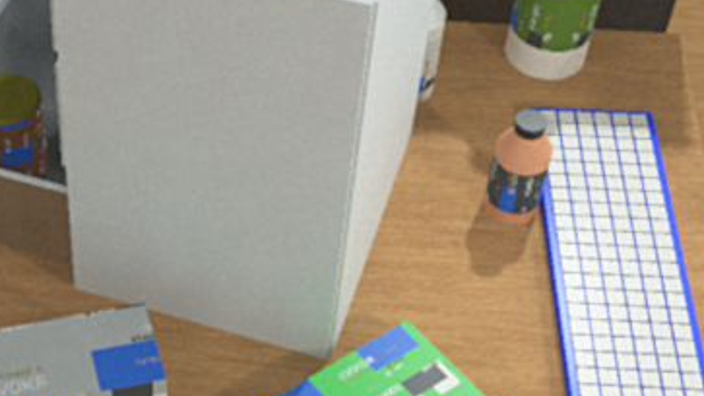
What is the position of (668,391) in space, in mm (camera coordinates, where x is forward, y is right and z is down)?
(1429, 285, 176)

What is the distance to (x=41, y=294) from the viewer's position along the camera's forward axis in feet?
4.78

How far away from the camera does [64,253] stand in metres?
1.46

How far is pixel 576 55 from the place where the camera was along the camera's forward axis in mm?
1716

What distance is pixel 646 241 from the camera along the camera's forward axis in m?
1.55

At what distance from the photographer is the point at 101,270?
143.4 cm

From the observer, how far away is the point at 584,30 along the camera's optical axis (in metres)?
1.69

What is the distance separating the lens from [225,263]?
137.6cm

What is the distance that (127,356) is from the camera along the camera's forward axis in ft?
4.29

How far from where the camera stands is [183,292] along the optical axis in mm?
1423
